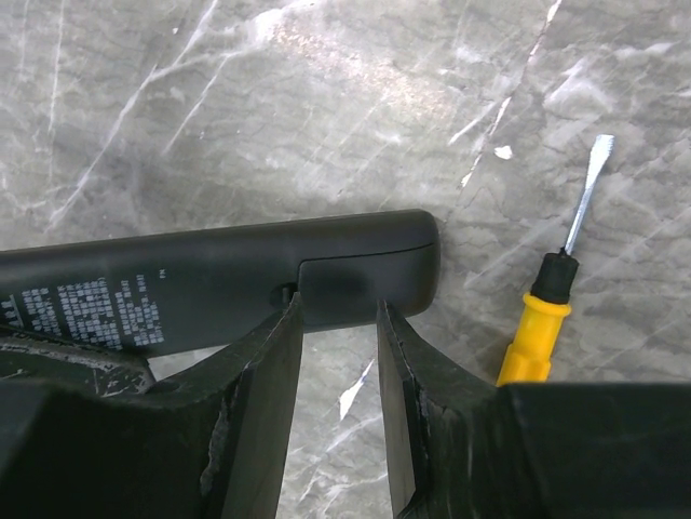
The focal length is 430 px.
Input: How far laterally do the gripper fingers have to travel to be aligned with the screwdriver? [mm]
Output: right: 78 millimetres
